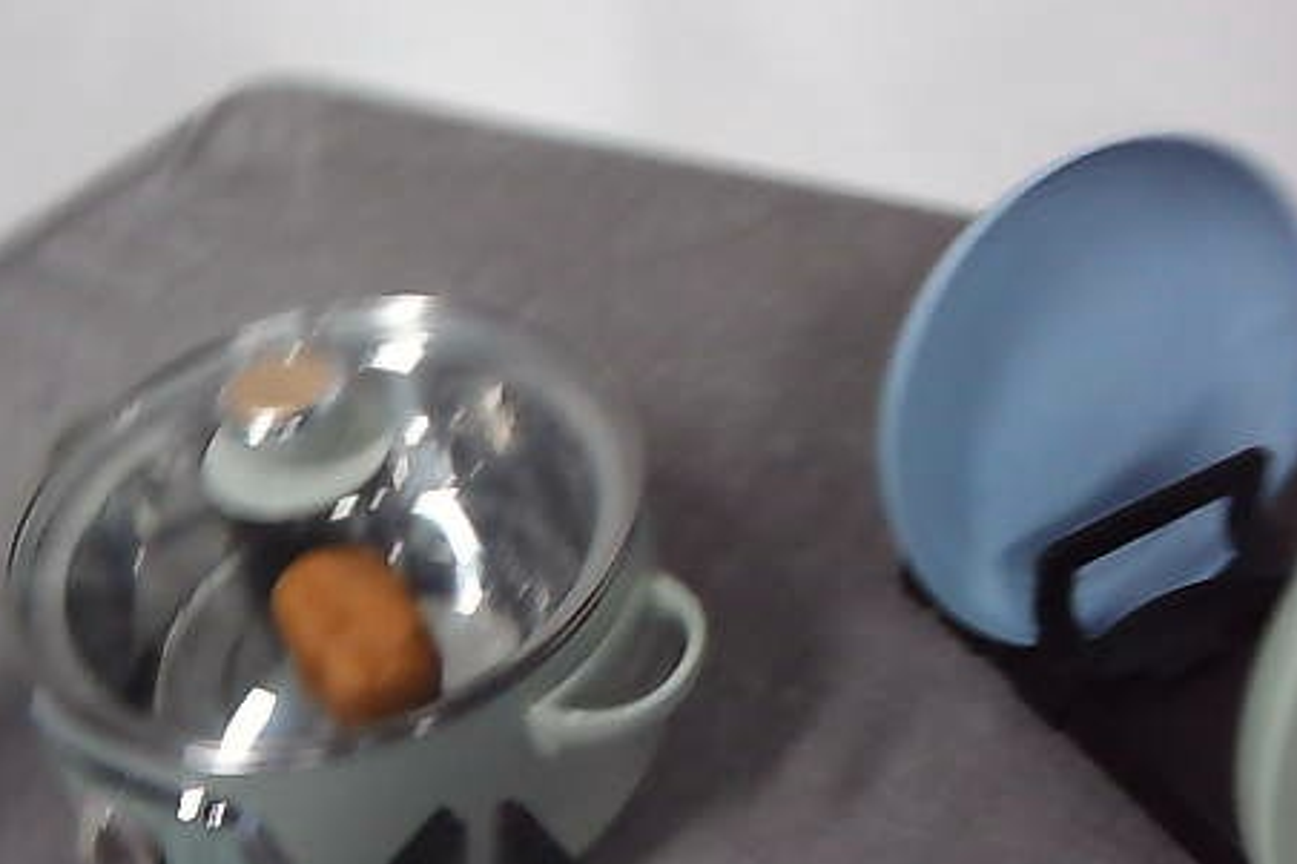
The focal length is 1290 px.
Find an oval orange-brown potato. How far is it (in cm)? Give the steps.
Pixel: (345, 612)
Edges: (297, 660), (416, 604)
Size in pixels = √((416 - 297)² + (660 - 604)²) = 132 px
Actual size ≈ 5.1 cm
Distance = focal length · actual size / size in pixels = 1290 · 5.1 / 132 = 49.8 cm
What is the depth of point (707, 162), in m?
0.874
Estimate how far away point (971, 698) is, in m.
0.534
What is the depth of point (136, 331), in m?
0.842
